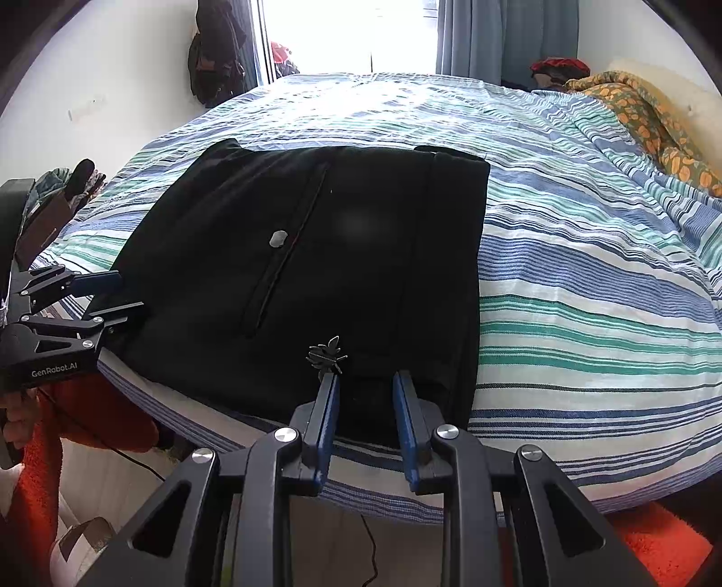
- Could you estimate how far the small pale tag at [277, 237] is from the camera? Reply in plain English.
- Maybe 157 millimeters.
- Could you estimate how far the point at [601, 302] is from the camera? Reply in plain English.
- Maybe 157 millimeters.
- Could you estimate how far the point at [219, 300] is from the camera? Reply in plain English.
- Maybe 147 millimeters.
- Could you estimate how far the point at [184, 372] is from the camera? Reply in plain English.
- Maybe 131 millimeters.
- Could you estimate how far the point at [372, 316] is from the camera? Reply in plain English.
- Maybe 129 millimeters.
- Could you estimate how far the point at [162, 264] is from the camera? Reply in plain English.
- Maybe 167 millimeters.
